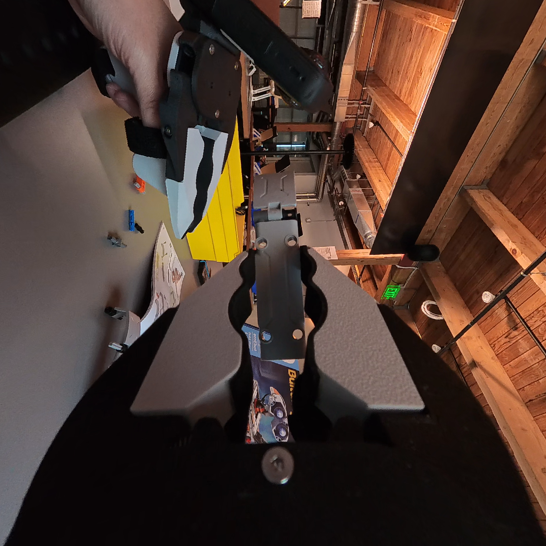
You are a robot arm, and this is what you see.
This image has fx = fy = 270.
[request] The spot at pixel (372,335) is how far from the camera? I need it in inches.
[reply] 3.2 inches.
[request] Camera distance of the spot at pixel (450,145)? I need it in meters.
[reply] 2.777 meters.
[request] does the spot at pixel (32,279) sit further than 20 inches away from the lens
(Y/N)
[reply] N.
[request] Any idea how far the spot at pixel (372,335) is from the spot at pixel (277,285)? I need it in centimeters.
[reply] 6.6 centimeters.
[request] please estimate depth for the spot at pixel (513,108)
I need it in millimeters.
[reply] 2519 millimeters.
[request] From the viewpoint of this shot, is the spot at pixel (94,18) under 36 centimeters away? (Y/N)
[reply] Y.
